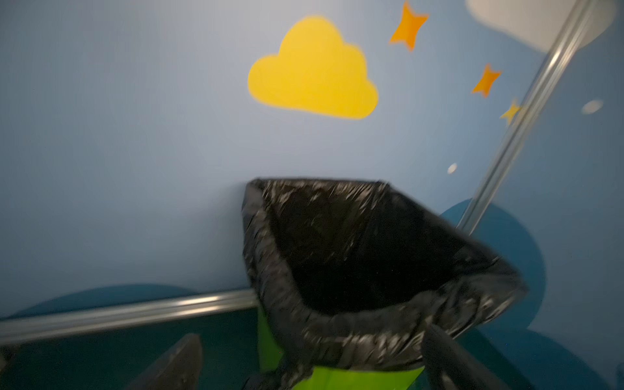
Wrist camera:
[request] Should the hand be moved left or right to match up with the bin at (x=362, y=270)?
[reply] Right!
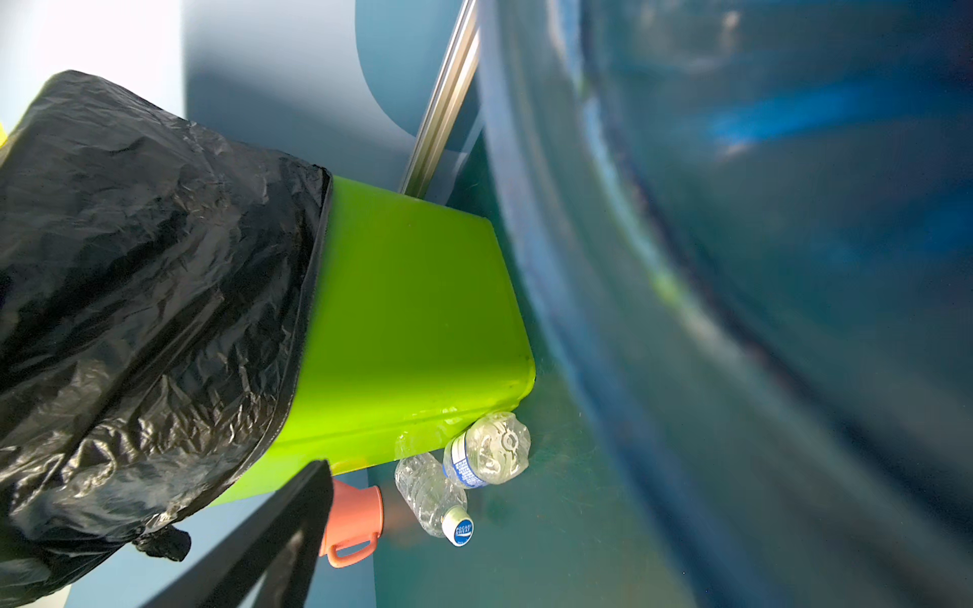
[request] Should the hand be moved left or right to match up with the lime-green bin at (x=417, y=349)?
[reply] Left!
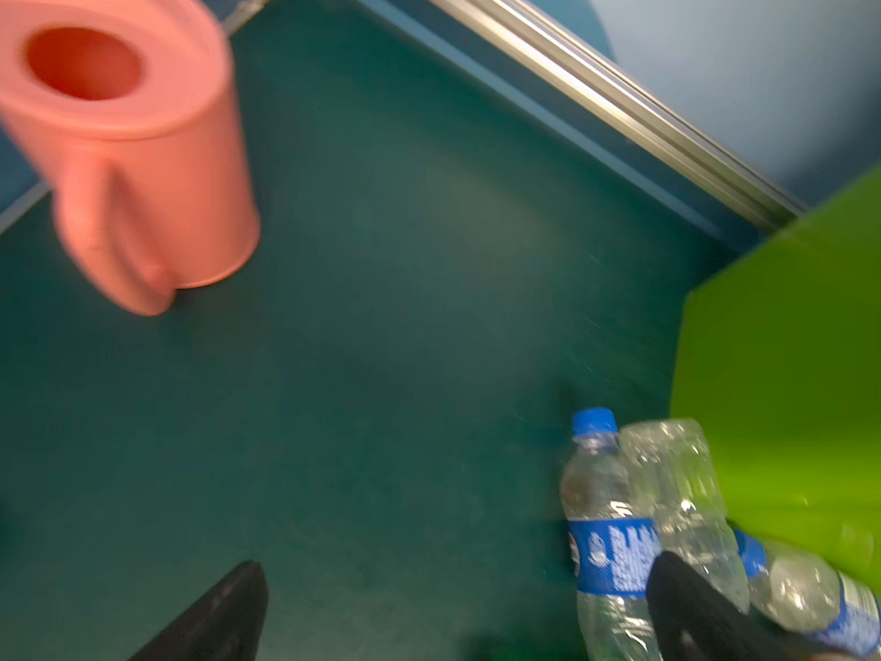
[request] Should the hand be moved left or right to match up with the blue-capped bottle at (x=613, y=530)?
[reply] Right!
